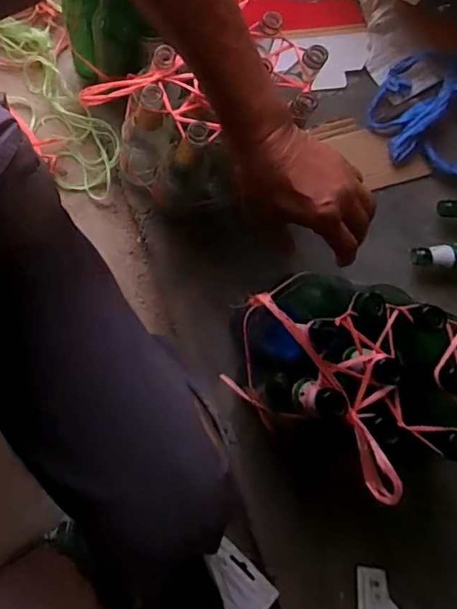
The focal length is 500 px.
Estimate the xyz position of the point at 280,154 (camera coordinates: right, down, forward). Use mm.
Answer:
(41, -125, 406)

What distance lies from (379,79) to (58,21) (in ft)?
1.86

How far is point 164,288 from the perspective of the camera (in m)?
0.80

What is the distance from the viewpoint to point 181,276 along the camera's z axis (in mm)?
789

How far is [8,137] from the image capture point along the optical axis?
0.39 meters

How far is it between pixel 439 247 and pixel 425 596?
1.467 feet

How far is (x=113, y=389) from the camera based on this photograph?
0.33 meters

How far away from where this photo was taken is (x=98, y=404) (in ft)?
1.07

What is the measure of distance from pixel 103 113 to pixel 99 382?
0.56m

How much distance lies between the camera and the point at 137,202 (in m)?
0.78

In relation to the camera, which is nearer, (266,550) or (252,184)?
(252,184)

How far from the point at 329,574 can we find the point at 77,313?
0.61m

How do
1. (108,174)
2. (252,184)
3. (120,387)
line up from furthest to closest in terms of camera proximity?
(108,174), (252,184), (120,387)

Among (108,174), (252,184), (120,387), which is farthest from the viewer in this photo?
(108,174)

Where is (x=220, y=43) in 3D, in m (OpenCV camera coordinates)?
(-0.004, -0.197, 0.348)

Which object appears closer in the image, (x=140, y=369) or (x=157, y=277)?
(x=140, y=369)

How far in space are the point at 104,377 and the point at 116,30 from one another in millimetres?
548

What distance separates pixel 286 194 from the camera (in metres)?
0.42

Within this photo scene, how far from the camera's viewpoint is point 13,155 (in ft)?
1.25

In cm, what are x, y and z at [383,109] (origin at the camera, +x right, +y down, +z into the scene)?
(25.5, -33.5, 85.3)

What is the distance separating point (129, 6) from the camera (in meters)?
0.61

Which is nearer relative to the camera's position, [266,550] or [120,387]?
[120,387]

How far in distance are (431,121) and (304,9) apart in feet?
0.90
